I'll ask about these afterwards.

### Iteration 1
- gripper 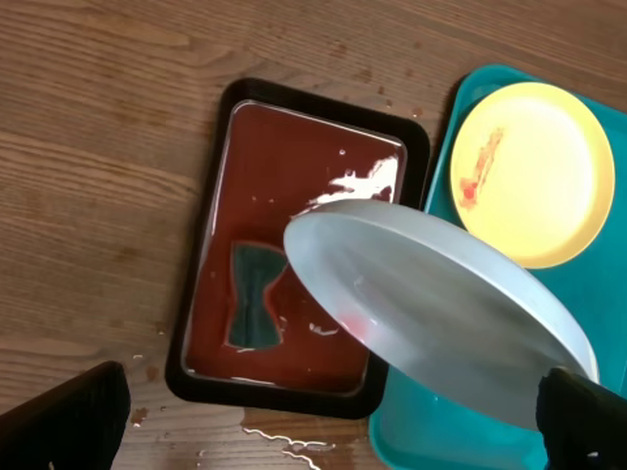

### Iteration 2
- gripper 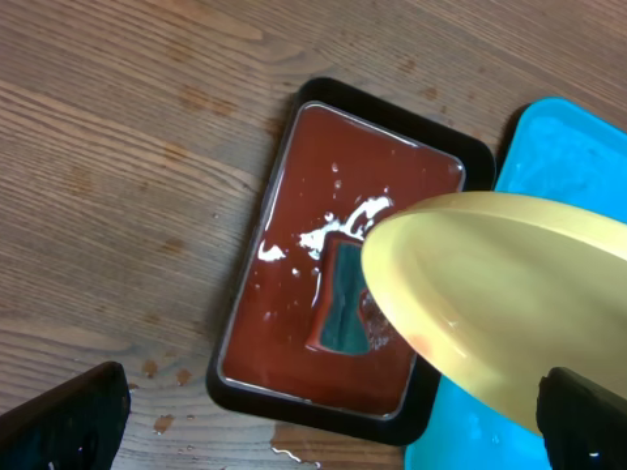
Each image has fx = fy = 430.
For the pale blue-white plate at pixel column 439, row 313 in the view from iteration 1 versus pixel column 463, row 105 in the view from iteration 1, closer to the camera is the pale blue-white plate at pixel column 439, row 313 in the view from iteration 1.
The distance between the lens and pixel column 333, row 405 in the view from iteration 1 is 39 centimetres.
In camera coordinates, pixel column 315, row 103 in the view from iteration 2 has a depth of 37 centimetres.
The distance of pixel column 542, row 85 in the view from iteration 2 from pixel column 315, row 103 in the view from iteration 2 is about 25 centimetres.
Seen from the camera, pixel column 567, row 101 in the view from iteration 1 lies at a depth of 42 centimetres.
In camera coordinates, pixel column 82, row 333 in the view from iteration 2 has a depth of 34 centimetres.
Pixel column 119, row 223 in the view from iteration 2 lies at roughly 34 centimetres from the camera.
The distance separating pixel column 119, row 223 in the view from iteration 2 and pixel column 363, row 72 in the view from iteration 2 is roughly 25 centimetres.
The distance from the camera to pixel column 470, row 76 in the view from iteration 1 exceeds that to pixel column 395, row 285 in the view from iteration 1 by 17 centimetres.
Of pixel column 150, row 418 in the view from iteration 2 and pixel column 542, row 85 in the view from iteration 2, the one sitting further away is pixel column 542, row 85 in the view from iteration 2.
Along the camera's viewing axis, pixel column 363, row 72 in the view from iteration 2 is 39 centimetres out.
